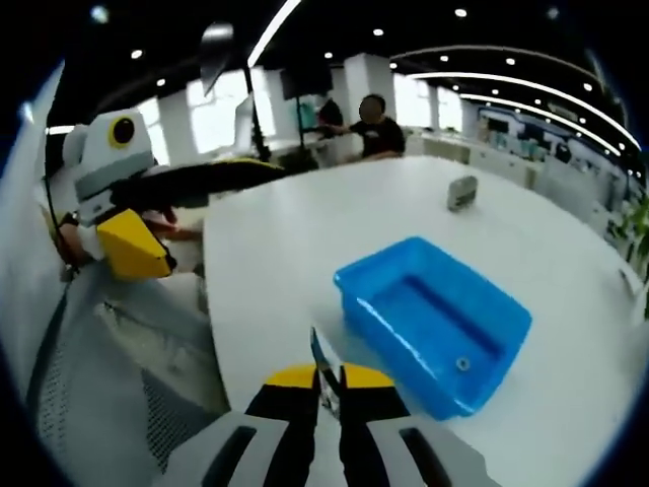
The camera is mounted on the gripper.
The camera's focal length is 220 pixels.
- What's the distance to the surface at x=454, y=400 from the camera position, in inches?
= 4
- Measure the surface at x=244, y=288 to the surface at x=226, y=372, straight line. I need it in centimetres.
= 12
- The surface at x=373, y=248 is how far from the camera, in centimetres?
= 33
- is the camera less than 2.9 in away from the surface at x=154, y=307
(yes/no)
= no
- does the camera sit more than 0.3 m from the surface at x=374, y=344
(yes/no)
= no
